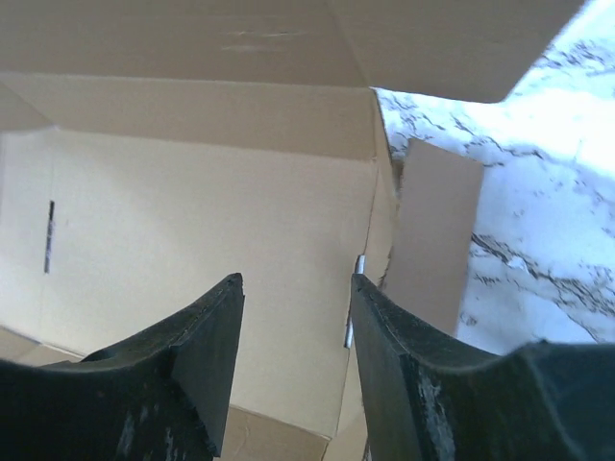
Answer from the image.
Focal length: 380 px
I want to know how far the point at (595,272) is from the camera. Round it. 16 cm
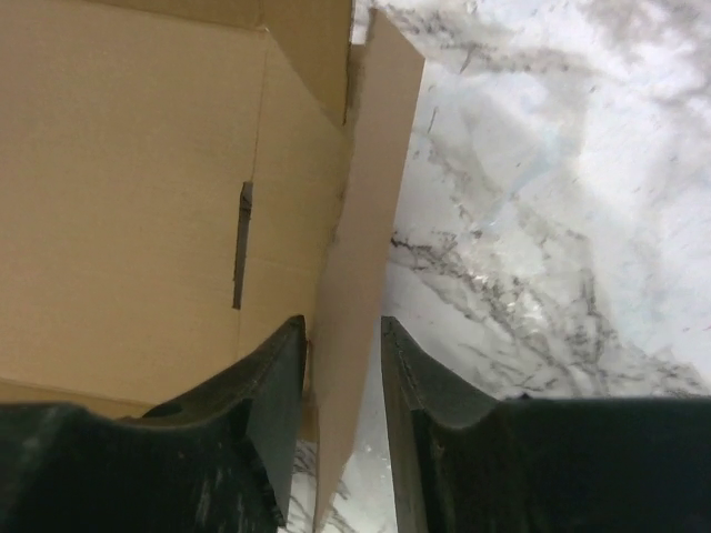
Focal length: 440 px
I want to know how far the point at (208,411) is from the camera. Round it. 7 cm
